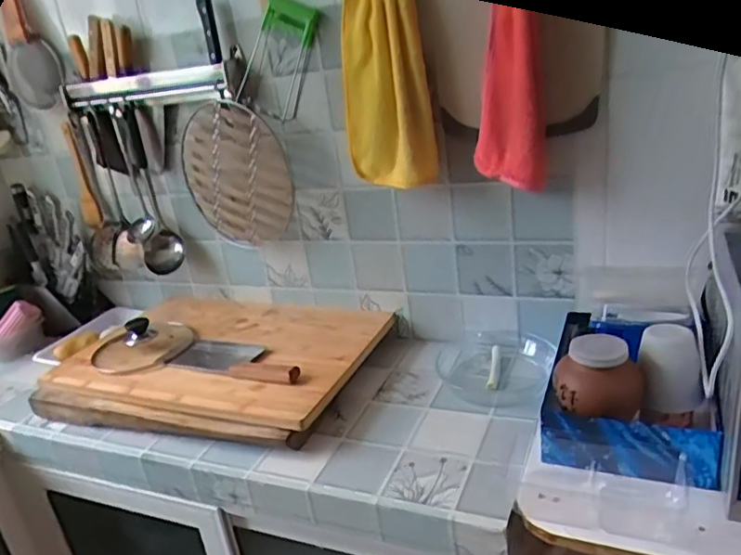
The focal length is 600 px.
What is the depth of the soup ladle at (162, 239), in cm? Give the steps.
Edge pixels: (129, 103), (168, 274)
Real span ≈ 34.7 cm
Span in pixels = sqrt((168 - 129)^2 + (274 - 103)^2) = 175 px
Depth = focal length * real span / span in pixels = 600 * 34.7 / 175 = 119.0 cm
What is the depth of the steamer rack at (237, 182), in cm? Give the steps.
Edge pixels: (237, 102), (237, 244)
Real span ≈ 26.2 cm
Span in pixels = 244 - 102 = 142 px
Depth = focal length * real span / span in pixels = 600 * 26.2 / 142 = 110.7 cm
